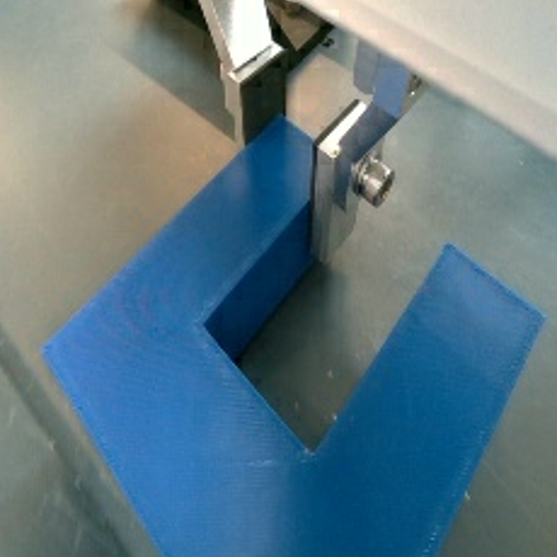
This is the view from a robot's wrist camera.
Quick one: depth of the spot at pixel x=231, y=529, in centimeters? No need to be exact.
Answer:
9 cm.
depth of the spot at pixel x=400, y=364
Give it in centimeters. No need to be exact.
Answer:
10 cm.
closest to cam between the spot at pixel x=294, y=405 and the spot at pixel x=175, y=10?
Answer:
The spot at pixel x=294, y=405.
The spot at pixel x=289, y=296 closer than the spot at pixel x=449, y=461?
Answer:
No.
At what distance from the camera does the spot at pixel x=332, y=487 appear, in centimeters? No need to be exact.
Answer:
9 cm.
